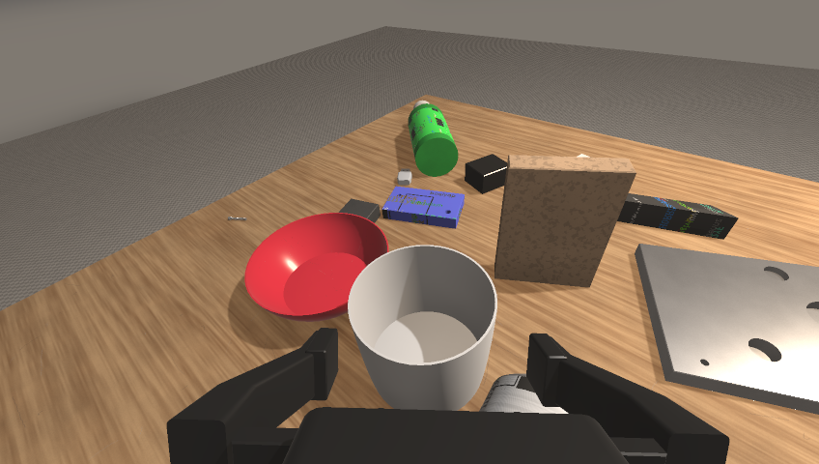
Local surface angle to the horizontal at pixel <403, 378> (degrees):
89
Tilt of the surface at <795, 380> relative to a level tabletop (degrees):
0
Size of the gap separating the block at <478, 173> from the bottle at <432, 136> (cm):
2
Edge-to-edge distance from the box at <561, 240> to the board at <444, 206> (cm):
6
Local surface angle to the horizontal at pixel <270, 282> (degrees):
54
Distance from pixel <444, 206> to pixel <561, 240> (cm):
14
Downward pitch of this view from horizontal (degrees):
41
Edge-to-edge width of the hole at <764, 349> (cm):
2
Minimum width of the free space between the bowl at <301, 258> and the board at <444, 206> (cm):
5
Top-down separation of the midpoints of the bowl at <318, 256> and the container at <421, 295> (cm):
12
